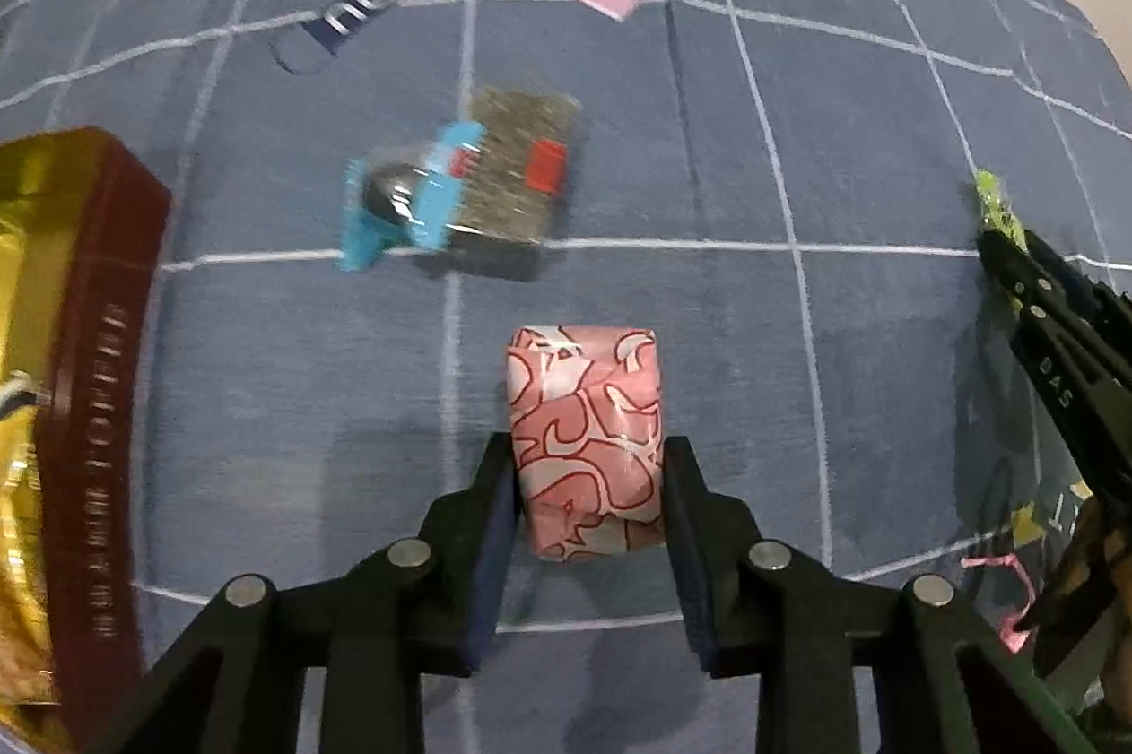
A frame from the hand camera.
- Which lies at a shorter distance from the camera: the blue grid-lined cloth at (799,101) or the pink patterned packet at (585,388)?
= pink patterned packet
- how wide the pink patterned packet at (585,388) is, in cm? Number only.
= 3.1
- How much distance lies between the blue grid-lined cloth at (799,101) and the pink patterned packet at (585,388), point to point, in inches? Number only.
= 7.3
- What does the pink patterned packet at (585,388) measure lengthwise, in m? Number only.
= 0.049
